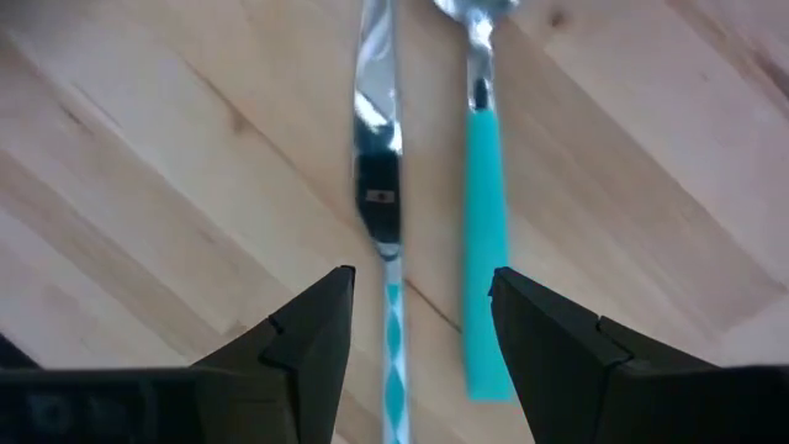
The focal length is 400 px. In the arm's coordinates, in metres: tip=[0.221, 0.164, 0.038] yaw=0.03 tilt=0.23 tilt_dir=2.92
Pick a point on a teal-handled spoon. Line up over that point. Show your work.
Teal-handled spoon: at (487, 248)
Going straight down, the gripper lands at: (446, 229)
Gap right in the image: about 0.016 m
Gap up in the image: about -0.003 m
Image right, in the arm's axes = (cos(yaw), sin(yaw)) = (cos(0.03), sin(0.03)) = (1.000, 0.030)
Image up, in the arm's axes = (-sin(yaw), cos(yaw)) = (-0.030, 1.000)
Move = gap right * image right + gap up * image up = 0.016 * (1.000, 0.030) + (-0.003) * (-0.030, 1.000) = (0.016, -0.003) m
Target = tip + move = (0.221, 0.164) + (0.016, -0.003) = (0.237, 0.161) m
Distance to move = sqrt(0.016^2 + (-0.003)^2) = 0.016 m
Lined up before moving (within 0.02 m)? 0.016 < 0.02, so yes
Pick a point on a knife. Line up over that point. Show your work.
Knife: at (380, 185)
Going straight down, the gripper lands at: (446, 229)
Gap right in the image: about -0.026 m
Gap up in the image: about 0.017 m
Image right, in the arm's axes = (cos(yaw), sin(yaw)) = (cos(0.03), sin(0.03)) = (1.000, 0.030)
Image up, in the arm's axes = (-sin(yaw), cos(yaw)) = (-0.030, 1.000)
Move = gap right * image right + gap up * image up = -0.026 * (1.000, 0.030) + 0.017 * (-0.030, 1.000) = (-0.027, 0.016) m
Target = tip + move = (0.221, 0.164) + (-0.027, 0.016) = (0.194, 0.180) m
Distance to move = sqrt((-0.027)^2 + 0.016^2) = 0.031 m
Lined up before moving (within 0.02 m)? 0.031 >= 0.02, so no
